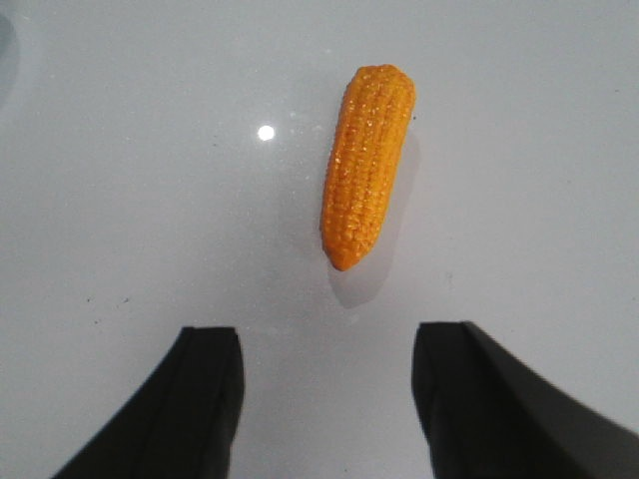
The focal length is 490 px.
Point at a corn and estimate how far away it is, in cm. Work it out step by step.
Position in the image: (377, 102)
Edges: (335, 267), (388, 64)
Span in the image = √((388 - 335)² + (267 - 64)²) = 210 px
Real span ≈ 13.4 cm
Depth = focal length × real span / span in the image = 490 × 13.4 / 210 = 31.3 cm
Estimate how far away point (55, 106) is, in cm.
35.6
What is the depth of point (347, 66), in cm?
36.6
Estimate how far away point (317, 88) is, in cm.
35.9
